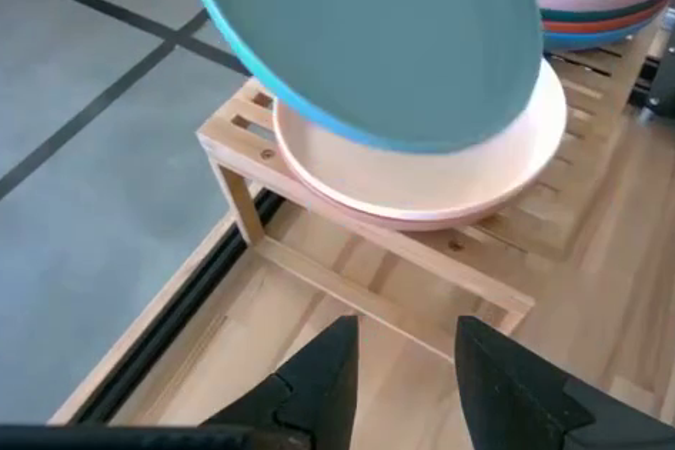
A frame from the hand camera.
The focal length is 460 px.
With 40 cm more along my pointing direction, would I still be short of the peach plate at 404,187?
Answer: no
